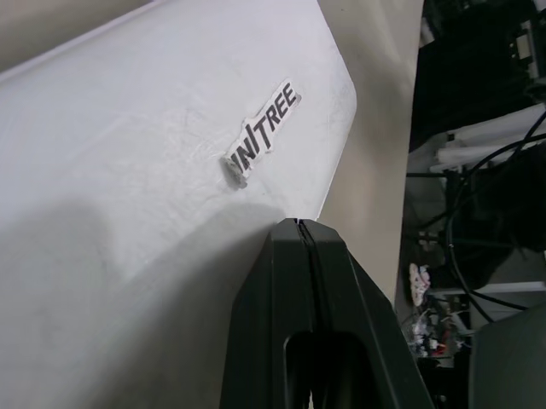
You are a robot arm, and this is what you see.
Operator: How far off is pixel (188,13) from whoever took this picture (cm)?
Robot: Approximately 8.9 centimetres
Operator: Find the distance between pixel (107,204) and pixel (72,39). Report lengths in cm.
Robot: Approximately 3.7 centimetres
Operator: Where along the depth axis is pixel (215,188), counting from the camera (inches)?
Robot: Approximately 3.4 inches
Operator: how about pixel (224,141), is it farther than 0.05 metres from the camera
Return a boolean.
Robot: True
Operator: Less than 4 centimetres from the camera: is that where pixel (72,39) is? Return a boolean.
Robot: False
